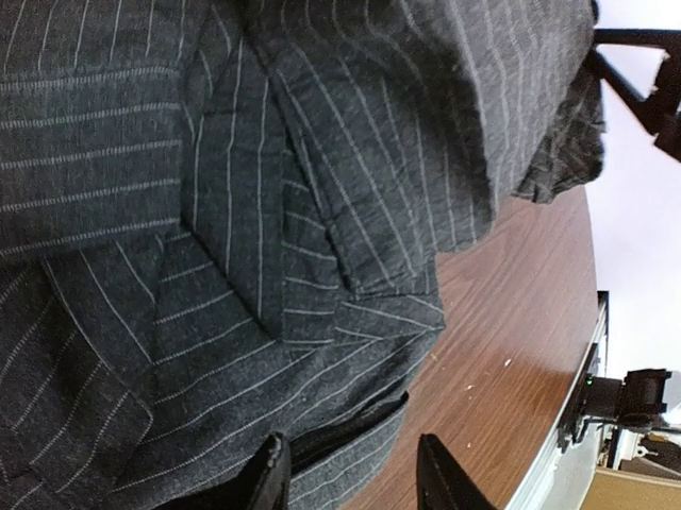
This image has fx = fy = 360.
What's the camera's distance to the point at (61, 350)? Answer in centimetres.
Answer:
8 cm
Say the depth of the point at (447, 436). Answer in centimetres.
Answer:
21 cm
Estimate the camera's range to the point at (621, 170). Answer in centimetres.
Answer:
44 cm
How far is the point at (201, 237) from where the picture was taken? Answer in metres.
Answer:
0.11 m
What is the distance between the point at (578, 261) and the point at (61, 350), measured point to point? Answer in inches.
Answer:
20 in
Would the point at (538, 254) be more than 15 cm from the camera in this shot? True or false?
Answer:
true
